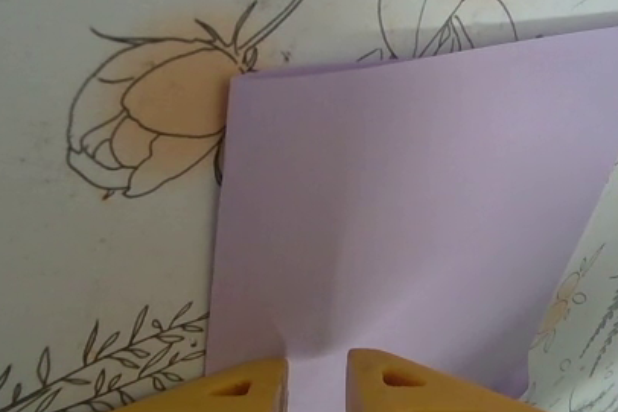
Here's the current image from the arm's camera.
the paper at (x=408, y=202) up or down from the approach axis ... Up.
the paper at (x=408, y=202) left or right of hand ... Right.
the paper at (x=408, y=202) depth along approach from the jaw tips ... 0.9cm.
